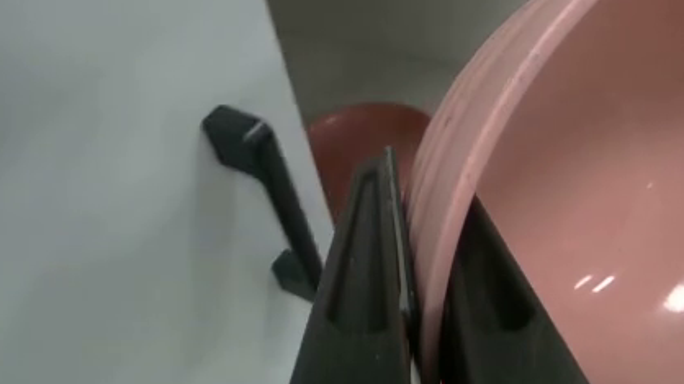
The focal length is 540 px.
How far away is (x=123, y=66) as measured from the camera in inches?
4.86

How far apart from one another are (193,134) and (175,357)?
75 mm

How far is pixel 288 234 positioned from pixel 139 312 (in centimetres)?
4.7

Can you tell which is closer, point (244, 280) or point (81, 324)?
point (81, 324)

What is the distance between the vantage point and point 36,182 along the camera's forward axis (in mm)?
116

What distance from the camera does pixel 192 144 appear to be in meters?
0.149

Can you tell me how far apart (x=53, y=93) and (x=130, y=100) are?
0.018 metres

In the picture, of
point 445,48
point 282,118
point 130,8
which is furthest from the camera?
point 445,48

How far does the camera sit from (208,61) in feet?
0.475

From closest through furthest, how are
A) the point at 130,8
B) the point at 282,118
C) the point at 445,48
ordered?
the point at 130,8 → the point at 282,118 → the point at 445,48

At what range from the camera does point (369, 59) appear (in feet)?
2.199

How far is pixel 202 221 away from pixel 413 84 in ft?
1.618

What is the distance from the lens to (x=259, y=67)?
16.3cm

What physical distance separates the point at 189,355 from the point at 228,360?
2.5 cm

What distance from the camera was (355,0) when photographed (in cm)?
63.2

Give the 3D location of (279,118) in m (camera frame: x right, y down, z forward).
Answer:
(-0.021, -0.024, 0.180)

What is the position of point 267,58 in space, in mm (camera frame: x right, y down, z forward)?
(-22, -41, 164)

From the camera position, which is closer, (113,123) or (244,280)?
(113,123)

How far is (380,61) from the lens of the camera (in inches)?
26.13

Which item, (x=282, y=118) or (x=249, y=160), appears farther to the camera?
(x=282, y=118)

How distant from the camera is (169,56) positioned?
0.438ft

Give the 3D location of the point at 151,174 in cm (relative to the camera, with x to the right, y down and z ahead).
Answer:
(-4.9, -0.5, 14.1)

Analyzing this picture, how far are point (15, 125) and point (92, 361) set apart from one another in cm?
7.0
